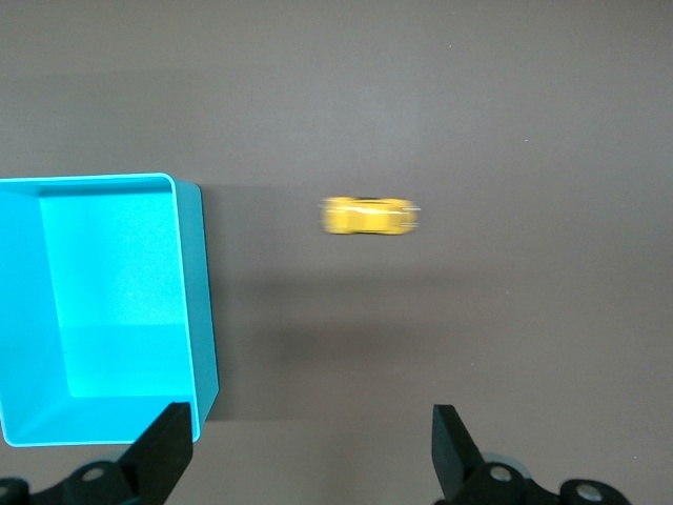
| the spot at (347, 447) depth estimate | 0.588 m. |
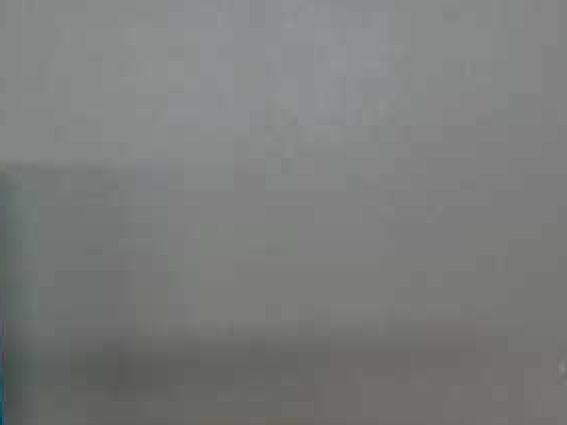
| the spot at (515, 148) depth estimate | 0.545 m. |
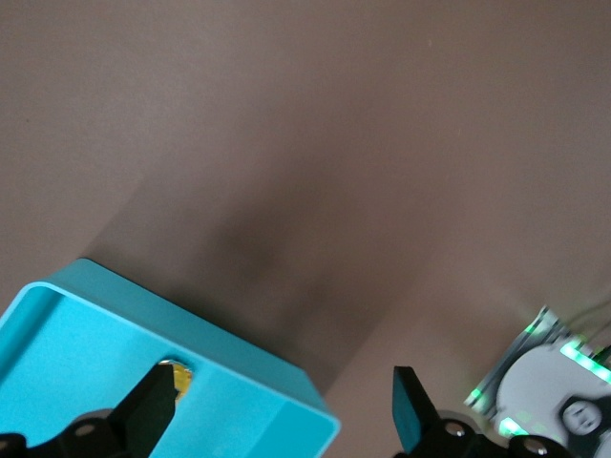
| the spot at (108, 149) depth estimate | 0.349 m. |
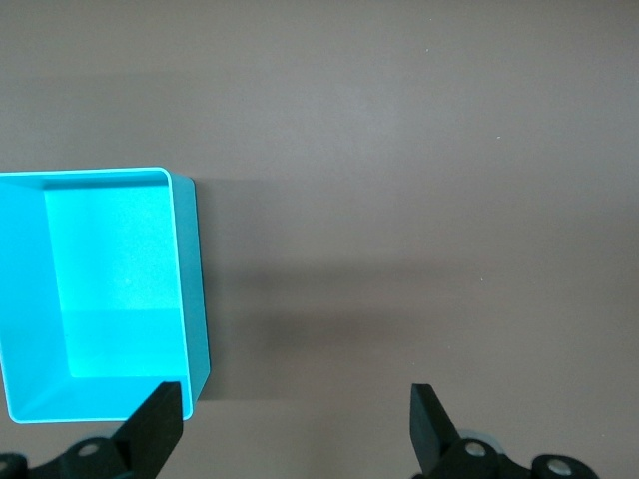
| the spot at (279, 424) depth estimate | 0.595 m. |
